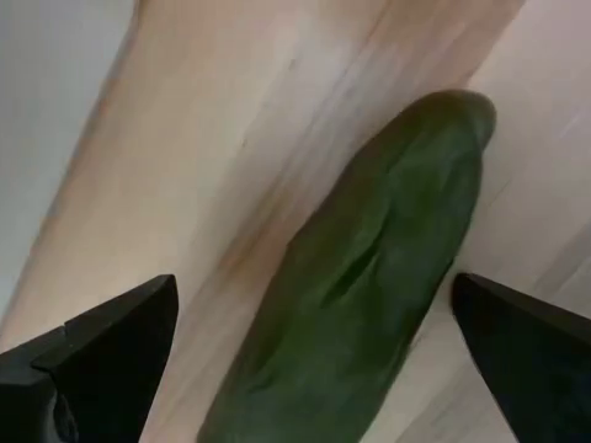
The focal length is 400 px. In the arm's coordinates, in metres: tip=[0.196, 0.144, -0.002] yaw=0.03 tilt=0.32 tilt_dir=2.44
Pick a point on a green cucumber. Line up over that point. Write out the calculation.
Green cucumber: pixel (372, 250)
Spot straight below the gripper: (316, 295)
Offset right in the image ≈ 0.015 m
Offset up in the image ≈ 0.016 m
Image right, in the arm's axes = (cos(yaw), sin(yaw)) = (cos(0.03), sin(0.03)) = (1.000, 0.030)
Image up, in the arm's axes = (-sin(yaw), cos(yaw)) = (-0.030, 1.000)
Move = offset right * image right + offset up * image up = 0.015 * (1.000, 0.030) + 0.016 * (-0.030, 1.000) = (0.015, 0.016) m
New position = tip + move = (0.196, 0.144) + (0.015, 0.016) = (0.211, 0.160) m
Length of the move = sqrt(0.015^2 + 0.016^2) = 0.022 m
Lined up already (within 0.02 m)? 0.022 >= 0.02, so no
